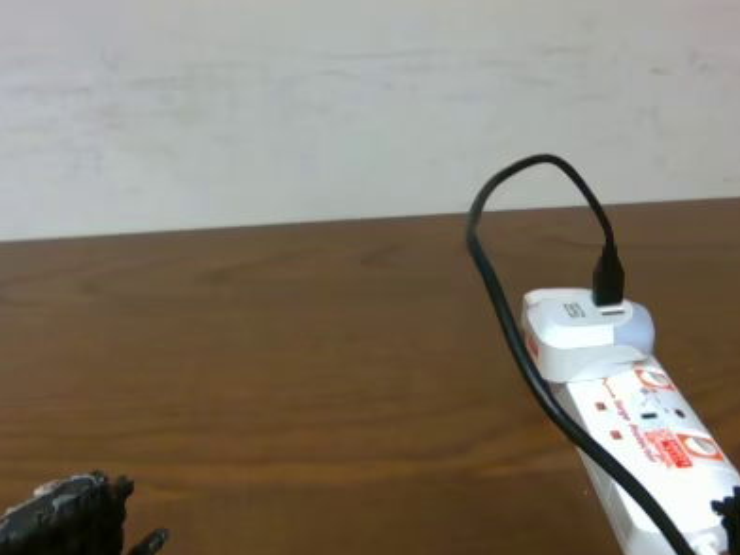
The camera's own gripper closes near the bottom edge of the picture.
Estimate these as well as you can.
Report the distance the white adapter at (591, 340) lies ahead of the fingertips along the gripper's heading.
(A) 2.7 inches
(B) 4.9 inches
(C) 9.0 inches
C
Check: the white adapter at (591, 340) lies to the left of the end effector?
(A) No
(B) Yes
A
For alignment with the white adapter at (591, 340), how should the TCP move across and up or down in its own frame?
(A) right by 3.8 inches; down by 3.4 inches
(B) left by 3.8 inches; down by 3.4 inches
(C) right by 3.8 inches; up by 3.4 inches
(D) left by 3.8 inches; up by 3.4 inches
A
